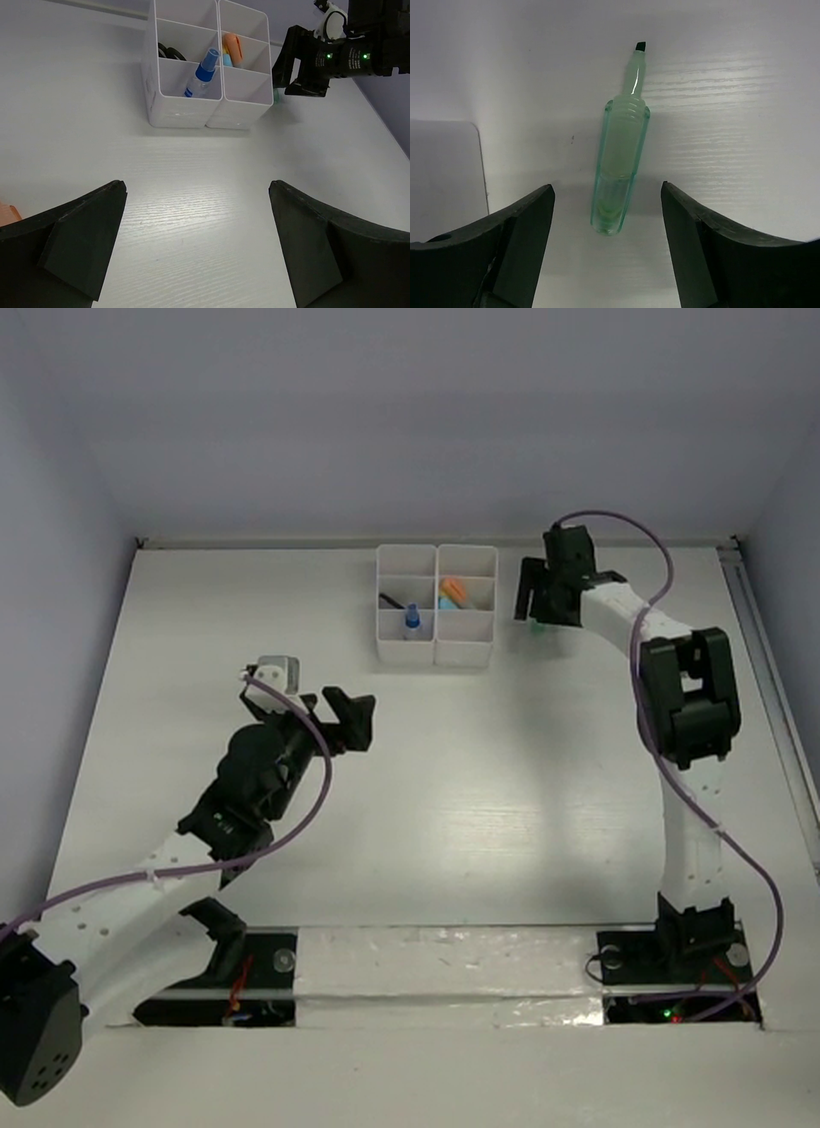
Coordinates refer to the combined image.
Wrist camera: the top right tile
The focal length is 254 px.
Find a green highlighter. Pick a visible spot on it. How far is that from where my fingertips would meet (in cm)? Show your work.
Where the fingertips would meet: pixel (607, 188), depth ≈ 14.9 cm
Green highlighter: pixel (620, 163), depth ≈ 15.7 cm
Ahead = object depth - fingertip depth = 15.7 - 14.9 = 0.8 cm
Right of the fingertips ≈ 0.8 cm
Down from the fingertips ≈ -1.4 cm
Distance = √(ahead² + right² + down²) = √(0.8² + 0.8² + (-1.4)²) = 1.8 cm
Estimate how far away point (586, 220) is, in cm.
17.1
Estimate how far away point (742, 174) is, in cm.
15.6
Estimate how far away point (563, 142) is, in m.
0.165
